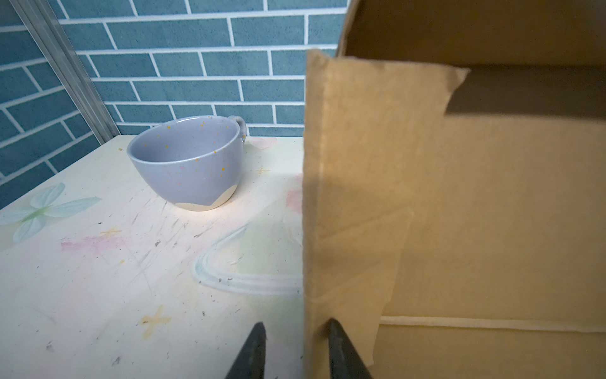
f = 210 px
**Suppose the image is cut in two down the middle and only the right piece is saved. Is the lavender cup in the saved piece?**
no

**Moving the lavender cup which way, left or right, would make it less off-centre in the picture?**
right

